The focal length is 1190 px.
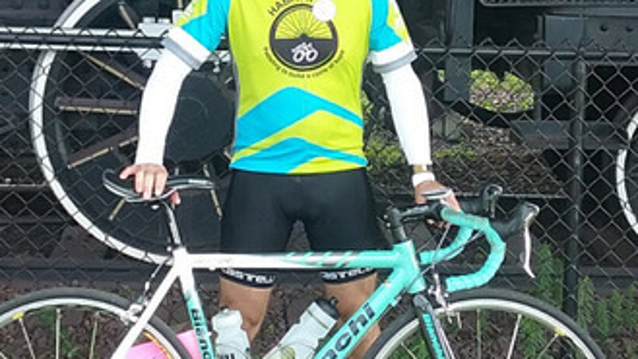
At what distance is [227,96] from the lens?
4.21m

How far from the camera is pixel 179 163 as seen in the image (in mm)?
4403

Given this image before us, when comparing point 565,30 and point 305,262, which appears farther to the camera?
point 565,30

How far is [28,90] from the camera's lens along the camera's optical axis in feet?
14.7

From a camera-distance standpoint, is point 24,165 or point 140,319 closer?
point 140,319

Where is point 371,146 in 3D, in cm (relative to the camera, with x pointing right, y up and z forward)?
(24, 15, 548)

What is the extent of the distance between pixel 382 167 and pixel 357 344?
9.32 ft

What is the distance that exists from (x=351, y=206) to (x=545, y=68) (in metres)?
1.71

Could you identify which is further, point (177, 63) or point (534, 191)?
point (534, 191)

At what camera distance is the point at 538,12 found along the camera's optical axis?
14.3 ft

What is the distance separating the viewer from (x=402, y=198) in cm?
467

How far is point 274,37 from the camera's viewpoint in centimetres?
258

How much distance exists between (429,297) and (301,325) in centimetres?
29

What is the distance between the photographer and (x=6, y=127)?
4.43 m

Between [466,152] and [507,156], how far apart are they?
0.20 m

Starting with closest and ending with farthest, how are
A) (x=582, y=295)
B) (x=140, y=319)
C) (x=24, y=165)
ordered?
(x=140, y=319)
(x=582, y=295)
(x=24, y=165)

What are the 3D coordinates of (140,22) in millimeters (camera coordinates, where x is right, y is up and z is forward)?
(-658, 579, 4334)

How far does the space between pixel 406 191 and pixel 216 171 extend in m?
0.74

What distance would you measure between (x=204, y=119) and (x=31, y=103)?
624 millimetres

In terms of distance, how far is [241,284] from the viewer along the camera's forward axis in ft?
8.99

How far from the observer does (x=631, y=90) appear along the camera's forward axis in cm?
438

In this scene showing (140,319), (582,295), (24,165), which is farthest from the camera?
(24,165)

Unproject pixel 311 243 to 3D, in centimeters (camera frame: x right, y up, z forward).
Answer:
(-2, -15, 283)
